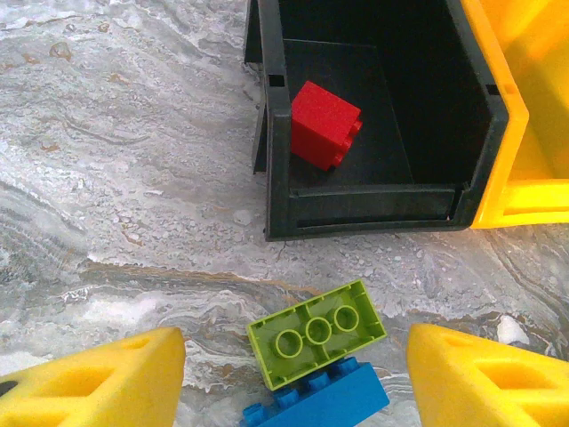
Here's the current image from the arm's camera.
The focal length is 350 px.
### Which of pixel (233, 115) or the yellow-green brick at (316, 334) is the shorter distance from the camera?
The yellow-green brick at (316, 334)

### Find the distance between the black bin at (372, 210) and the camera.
~18.5 cm

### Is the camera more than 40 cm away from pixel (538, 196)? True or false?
False

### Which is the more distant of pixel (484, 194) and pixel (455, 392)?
Pixel (484, 194)

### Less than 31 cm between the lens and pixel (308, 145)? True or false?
True

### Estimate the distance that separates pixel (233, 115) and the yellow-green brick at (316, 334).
~15.0 cm

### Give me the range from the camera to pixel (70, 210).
~19.3 cm

